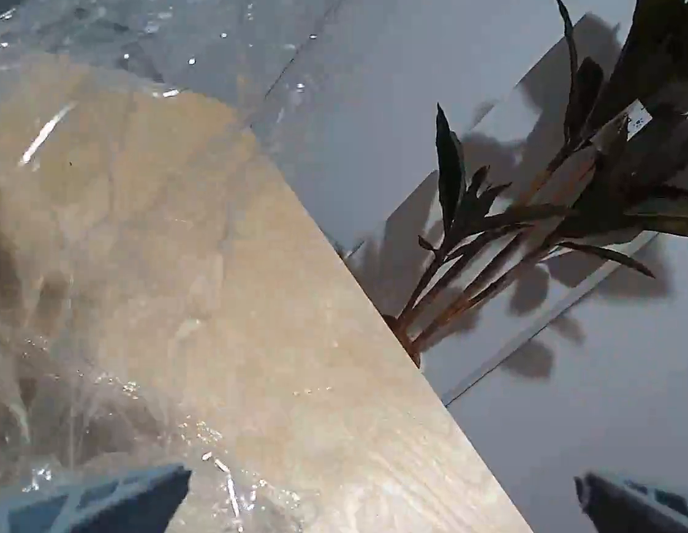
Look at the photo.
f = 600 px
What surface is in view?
A light wooden surface, partly under clear plastic
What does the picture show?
A tilted view from above a pale wooden surface partly covered by clear plastic, with a dark-leaved plant beside it against a pale background and gripper tips at the bottom corners.
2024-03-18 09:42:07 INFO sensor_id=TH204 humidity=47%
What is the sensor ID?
The sensor ID is TH204.
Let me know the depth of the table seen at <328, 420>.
32.4 centimeters
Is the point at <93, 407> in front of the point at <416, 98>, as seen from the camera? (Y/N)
Y
